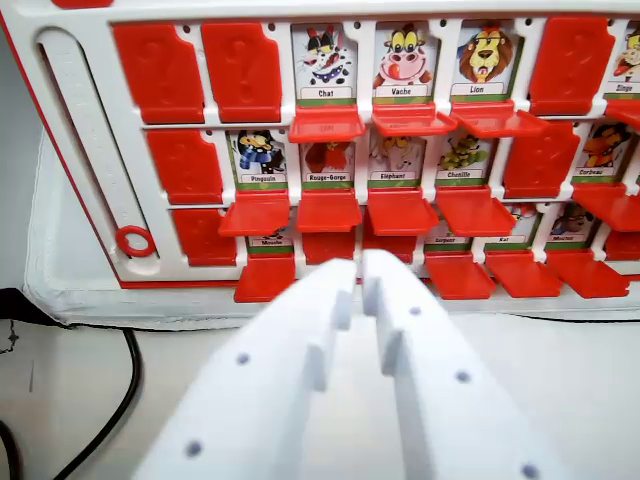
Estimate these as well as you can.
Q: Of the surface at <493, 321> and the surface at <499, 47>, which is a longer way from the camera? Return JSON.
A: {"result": "surface at <493, 321>"}
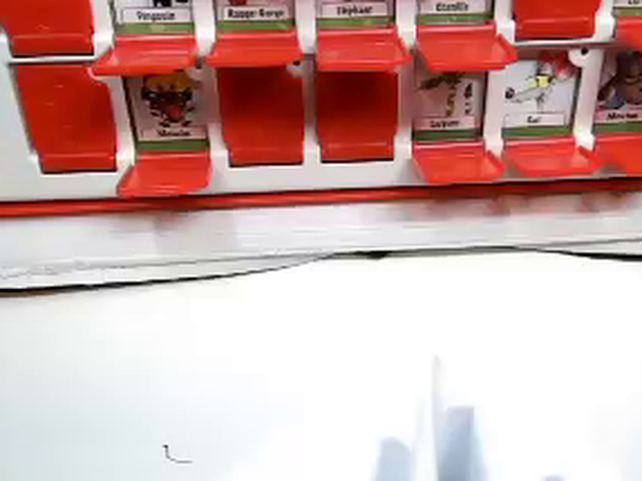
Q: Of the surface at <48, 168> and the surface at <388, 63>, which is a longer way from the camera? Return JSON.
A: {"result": "surface at <48, 168>"}
